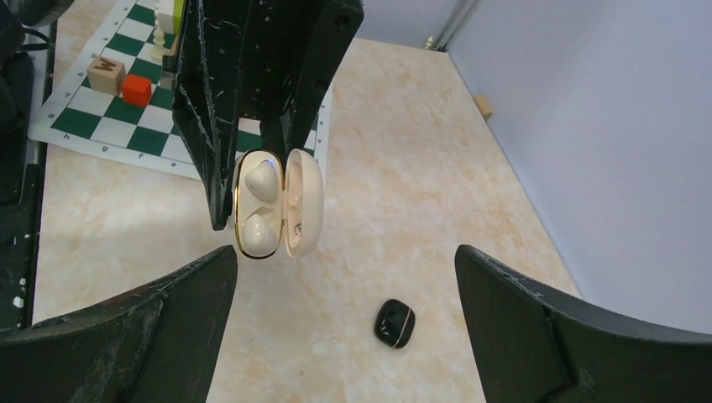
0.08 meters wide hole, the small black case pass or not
Yes.
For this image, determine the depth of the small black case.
Looking through the camera, the small black case is about 0.415 meters away.
